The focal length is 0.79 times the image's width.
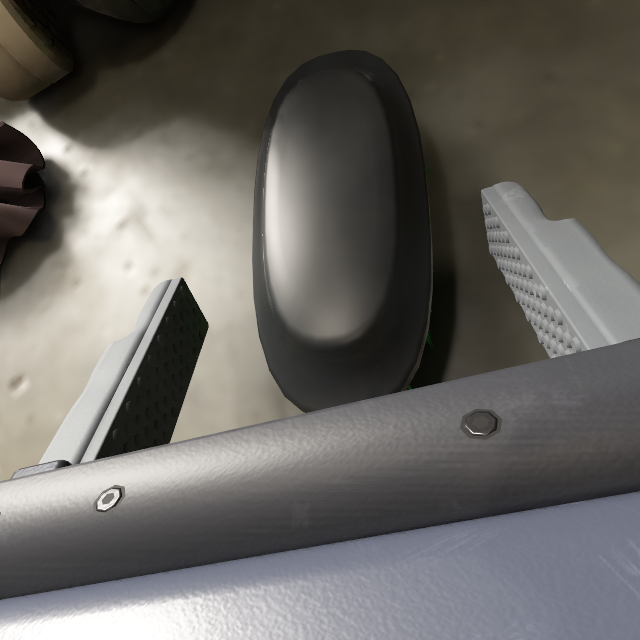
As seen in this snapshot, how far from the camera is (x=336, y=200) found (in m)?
0.144

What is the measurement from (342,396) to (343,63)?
0.111m

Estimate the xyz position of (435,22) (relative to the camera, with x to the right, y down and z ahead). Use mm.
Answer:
(47, -121, 207)

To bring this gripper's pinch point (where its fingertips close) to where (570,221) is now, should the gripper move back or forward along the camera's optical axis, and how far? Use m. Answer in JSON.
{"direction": "back", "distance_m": 0.043}

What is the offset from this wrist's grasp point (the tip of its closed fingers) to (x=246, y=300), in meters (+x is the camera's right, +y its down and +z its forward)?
(-0.032, 0.010, 0.039)

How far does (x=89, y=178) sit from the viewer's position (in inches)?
9.16

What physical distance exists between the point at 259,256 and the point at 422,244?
50mm

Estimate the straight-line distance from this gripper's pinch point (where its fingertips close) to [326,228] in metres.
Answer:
0.015

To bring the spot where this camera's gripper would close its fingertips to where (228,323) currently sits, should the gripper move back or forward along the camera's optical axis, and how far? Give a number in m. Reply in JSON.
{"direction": "forward", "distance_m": 0.039}

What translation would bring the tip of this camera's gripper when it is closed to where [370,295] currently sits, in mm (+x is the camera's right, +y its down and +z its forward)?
(9, 11, -21)

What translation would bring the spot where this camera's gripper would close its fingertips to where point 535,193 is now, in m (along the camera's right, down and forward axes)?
(0.071, -0.027, 0.022)

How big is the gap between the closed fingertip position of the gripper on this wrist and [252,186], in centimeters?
7.2

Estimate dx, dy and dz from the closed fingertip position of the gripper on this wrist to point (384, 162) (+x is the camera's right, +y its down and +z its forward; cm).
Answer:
(1.4, -2.7, -1.1)

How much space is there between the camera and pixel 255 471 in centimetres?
6.6

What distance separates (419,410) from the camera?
6.5 cm

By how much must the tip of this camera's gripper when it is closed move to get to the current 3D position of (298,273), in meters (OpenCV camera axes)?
(-0.010, 0.004, -0.015)

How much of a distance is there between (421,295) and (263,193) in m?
0.057

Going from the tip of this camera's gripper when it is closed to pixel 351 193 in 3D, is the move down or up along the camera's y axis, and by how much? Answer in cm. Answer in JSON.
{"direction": "up", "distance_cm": 1.8}

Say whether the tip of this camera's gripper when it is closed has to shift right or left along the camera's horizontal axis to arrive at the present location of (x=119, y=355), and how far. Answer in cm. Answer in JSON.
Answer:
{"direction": "left", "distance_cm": 5.4}

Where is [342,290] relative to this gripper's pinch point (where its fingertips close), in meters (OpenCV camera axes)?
(0.002, 0.009, -0.019)
